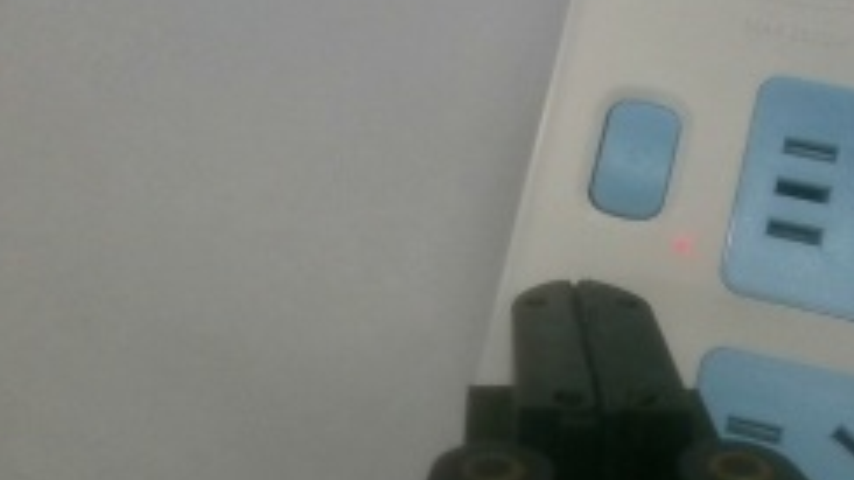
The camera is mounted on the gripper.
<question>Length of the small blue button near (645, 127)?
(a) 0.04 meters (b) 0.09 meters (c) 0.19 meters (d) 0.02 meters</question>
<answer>(d) 0.02 meters</answer>
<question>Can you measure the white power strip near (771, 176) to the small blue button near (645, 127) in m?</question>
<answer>0.02 meters</answer>
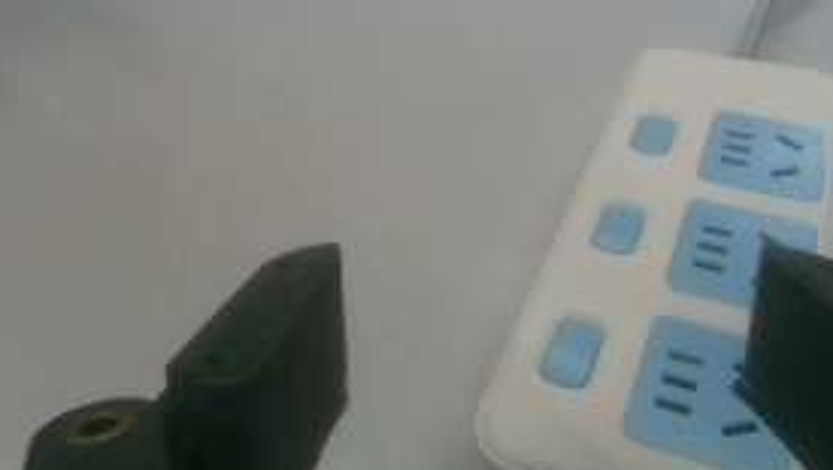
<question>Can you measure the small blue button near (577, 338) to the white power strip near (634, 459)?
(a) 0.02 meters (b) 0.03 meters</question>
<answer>(b) 0.03 meters</answer>
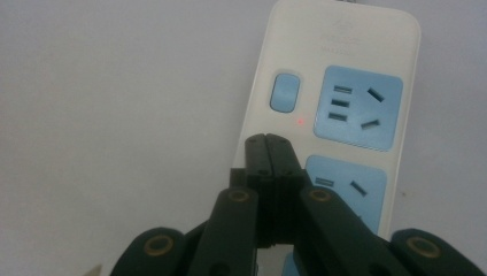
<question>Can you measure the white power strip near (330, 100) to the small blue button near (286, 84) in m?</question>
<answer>0.02 meters</answer>
